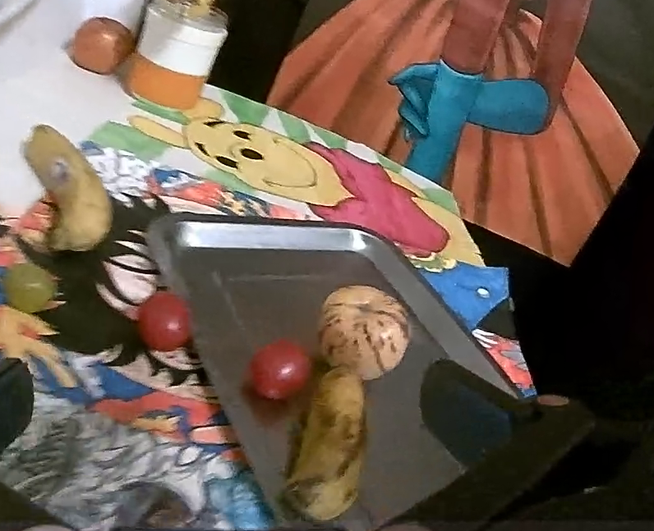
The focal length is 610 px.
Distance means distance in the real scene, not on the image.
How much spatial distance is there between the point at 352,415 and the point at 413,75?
69.6cm

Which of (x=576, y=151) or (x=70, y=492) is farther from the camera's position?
(x=576, y=151)

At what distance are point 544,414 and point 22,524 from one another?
80mm

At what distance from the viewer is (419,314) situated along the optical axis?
43.7cm

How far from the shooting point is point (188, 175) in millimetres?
464

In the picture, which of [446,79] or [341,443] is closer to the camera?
[341,443]

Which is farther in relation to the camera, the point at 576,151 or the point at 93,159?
the point at 576,151

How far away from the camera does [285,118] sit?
26.92 inches

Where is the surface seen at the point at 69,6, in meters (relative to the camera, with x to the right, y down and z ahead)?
(-0.268, -0.276, 0.564)

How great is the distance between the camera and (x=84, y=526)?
19.8cm

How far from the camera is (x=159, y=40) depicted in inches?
21.53

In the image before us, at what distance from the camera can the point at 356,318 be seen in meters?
0.32

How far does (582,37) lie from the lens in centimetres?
83.2

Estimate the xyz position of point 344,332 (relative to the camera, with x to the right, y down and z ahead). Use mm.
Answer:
(10, 35, 321)

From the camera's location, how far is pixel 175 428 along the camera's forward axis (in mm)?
264

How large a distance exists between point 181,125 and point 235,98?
121 mm

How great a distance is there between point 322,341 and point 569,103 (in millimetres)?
739

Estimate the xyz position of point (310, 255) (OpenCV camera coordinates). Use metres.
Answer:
(-0.012, -0.007, 0.449)

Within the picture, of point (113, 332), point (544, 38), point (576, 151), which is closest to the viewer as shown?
point (113, 332)

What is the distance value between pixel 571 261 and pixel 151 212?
32.41 inches

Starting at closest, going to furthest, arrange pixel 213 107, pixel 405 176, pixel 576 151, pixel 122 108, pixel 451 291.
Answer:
pixel 451 291 < pixel 122 108 < pixel 213 107 < pixel 405 176 < pixel 576 151

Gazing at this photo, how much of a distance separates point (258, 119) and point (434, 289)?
11.67 inches

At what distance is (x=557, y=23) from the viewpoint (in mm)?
824
